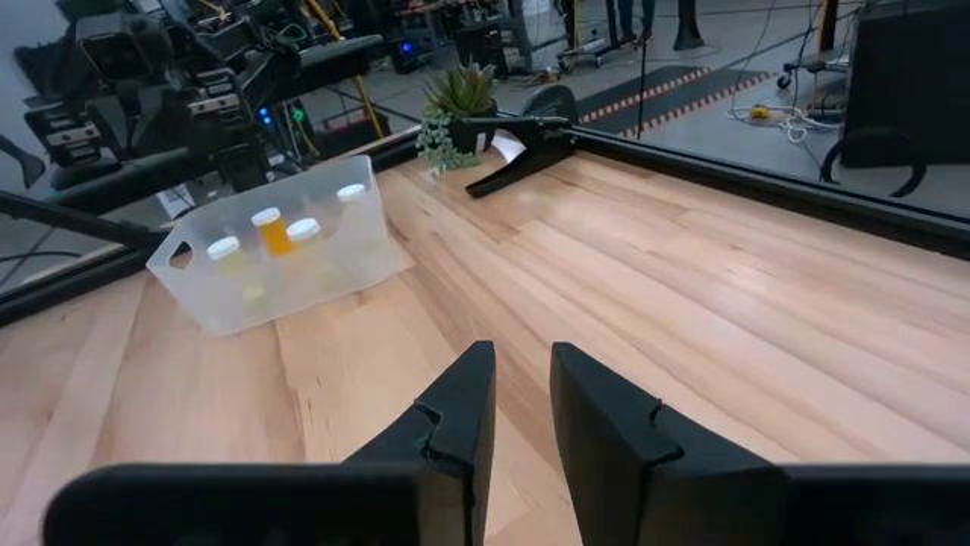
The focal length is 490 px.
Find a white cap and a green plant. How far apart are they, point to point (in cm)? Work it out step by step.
White cap: at (223, 247), depth ≈ 42.1 cm
Green plant: at (459, 90), depth ≈ 63.0 cm
Difference in the image plane ≈ 29.0 cm
Depth difference = 63.0 - 42.1 = 20.9 cm
Distance = sqrt(difference in the image plane^2 + depth difference^2) = sqrt(29.0^2 + 20.9^2) = 35.7 cm
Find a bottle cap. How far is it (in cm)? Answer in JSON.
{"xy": [264, 217], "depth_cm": 47.1}
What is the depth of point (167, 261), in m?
0.40
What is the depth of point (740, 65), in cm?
360.2
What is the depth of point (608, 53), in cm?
483.7
